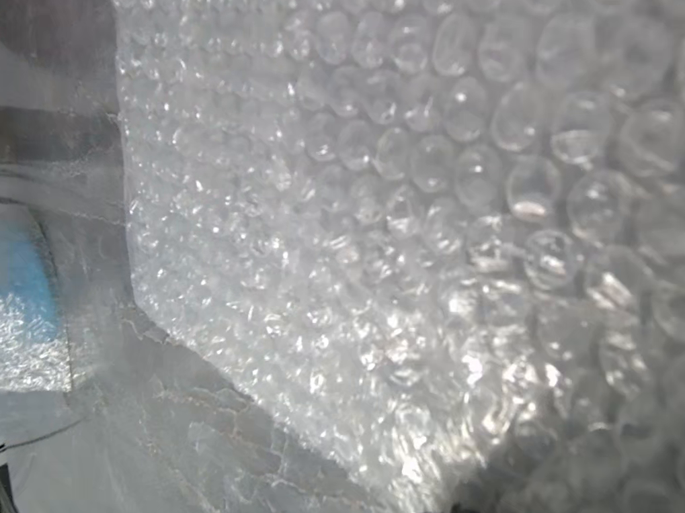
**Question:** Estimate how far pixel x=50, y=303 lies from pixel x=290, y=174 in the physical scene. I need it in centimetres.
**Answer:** approx. 25 centimetres

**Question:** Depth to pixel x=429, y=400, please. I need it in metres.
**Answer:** approx. 0.09 metres

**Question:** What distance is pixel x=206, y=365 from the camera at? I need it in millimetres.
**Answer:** approx. 171 millimetres

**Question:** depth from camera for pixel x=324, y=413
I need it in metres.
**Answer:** approx. 0.12 metres

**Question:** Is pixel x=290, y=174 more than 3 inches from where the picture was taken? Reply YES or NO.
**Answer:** YES

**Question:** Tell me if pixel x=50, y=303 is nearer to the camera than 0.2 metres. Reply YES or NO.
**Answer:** NO

